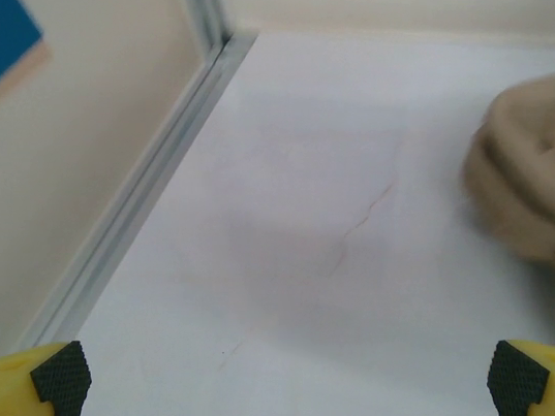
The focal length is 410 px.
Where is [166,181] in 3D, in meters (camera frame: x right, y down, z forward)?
(-0.109, -0.027, 0.401)

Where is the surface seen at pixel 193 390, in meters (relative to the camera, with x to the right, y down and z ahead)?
(-0.057, 0.125, 0.275)

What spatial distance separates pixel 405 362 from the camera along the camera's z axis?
0.871 feet

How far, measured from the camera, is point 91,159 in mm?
413

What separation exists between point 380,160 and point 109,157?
0.283 metres

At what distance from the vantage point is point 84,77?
387 millimetres

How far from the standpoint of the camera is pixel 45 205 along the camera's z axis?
369 millimetres

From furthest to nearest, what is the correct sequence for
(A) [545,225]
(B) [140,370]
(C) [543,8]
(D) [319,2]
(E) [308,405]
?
1. (D) [319,2]
2. (C) [543,8]
3. (B) [140,370]
4. (E) [308,405]
5. (A) [545,225]

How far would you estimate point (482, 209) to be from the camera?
0.901 ft

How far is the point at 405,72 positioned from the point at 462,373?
0.313m

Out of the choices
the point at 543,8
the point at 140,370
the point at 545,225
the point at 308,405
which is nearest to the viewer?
the point at 545,225

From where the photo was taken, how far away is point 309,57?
484mm

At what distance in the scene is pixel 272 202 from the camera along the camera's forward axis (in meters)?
0.361

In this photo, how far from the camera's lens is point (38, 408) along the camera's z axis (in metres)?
0.078

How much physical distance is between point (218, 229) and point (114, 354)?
126mm

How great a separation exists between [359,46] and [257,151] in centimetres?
19.5

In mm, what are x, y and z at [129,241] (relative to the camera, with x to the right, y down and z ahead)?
(-132, 30, 363)

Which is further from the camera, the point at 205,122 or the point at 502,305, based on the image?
the point at 205,122

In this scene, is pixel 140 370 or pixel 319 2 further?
pixel 319 2

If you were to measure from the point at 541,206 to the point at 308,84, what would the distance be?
0.288m

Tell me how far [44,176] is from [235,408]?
260 millimetres

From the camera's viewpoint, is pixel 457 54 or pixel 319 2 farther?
pixel 319 2

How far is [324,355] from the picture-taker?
27.6 cm
